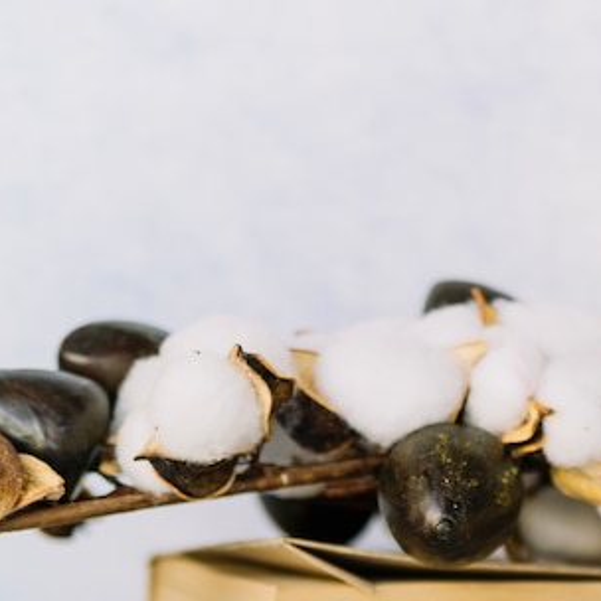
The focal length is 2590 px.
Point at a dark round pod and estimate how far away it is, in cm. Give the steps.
Position in the image: (449, 493)
Opposite edges: (386, 459), (515, 526)
Apparent size = √((515 − 386)² + (526 − 459)²) = 145 px
Real size ≈ 4.0 cm
Depth = focal length × real size ÷ apparent size = 2590 × 4.0 ÷ 145 = 71.4 cm
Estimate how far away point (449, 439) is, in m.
0.725
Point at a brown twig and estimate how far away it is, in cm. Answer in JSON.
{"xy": [246, 483], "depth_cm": 73.1}
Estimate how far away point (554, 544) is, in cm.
78.6
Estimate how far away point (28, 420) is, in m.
0.707
